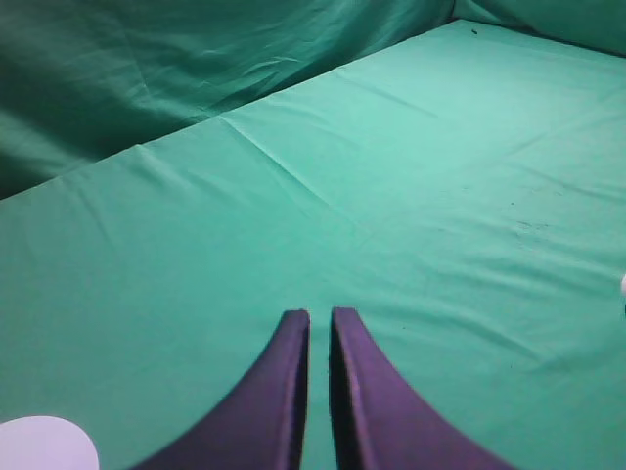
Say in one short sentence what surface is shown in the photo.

The surface is covered with a green cloth.

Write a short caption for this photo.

Gripper above a green cloth

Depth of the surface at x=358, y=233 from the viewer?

Approx. 50.3 centimeters

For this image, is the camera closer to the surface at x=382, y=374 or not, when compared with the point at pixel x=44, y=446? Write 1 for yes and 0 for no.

1

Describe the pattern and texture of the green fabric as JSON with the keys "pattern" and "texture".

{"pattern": "plain", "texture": "smooth with light creases"}

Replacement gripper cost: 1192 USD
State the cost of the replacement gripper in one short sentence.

The replacement gripper costs 1192 USD.

